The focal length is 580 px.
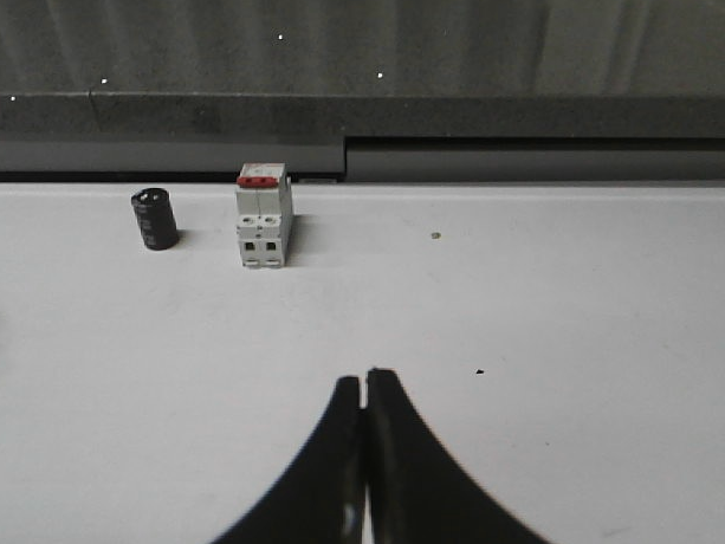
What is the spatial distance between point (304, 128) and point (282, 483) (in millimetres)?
495

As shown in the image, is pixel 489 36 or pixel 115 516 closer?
pixel 115 516

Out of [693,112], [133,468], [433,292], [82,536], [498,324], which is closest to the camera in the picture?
[82,536]

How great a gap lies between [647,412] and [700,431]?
30mm

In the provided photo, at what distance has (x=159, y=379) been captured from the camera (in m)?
0.395

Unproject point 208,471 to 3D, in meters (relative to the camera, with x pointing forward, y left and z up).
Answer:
(0.341, 0.089, -0.115)

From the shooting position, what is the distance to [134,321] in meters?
0.440

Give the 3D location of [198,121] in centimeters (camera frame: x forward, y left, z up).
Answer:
(54.0, 15.3, 14.0)

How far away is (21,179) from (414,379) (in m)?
0.474

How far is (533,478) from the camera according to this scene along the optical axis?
335 millimetres

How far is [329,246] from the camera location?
51.2 centimetres

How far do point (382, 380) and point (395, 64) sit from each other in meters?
0.528

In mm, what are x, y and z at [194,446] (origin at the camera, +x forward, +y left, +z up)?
(354, 101, -105)

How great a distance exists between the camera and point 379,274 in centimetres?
48.1

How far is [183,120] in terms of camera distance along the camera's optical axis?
1.770 feet

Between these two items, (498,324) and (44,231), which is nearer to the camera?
(498,324)

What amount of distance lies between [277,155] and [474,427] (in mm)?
336

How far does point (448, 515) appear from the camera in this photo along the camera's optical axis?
2.69 inches

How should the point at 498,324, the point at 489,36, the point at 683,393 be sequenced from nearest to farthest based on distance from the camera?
the point at 683,393
the point at 498,324
the point at 489,36

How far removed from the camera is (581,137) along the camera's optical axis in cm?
57.2

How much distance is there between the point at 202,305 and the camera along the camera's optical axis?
45.3 centimetres

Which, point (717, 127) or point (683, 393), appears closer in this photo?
point (683, 393)

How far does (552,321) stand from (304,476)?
1.271ft
